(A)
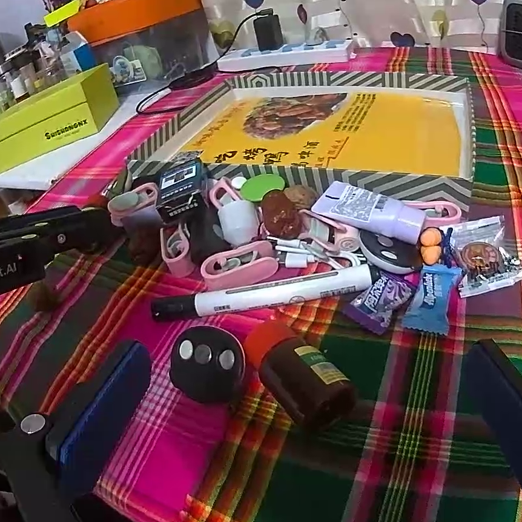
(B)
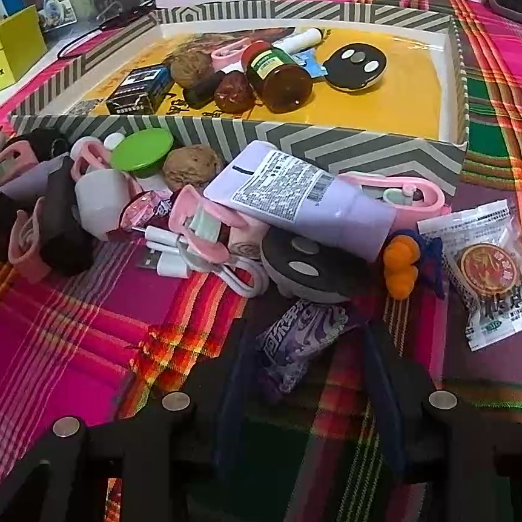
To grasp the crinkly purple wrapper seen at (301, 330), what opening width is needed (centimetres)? 1.7 cm
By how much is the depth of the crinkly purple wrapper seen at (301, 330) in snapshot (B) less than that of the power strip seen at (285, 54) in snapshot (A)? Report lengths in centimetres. 49.0 cm
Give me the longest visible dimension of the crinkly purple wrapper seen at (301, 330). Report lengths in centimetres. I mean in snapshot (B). 3.6 cm
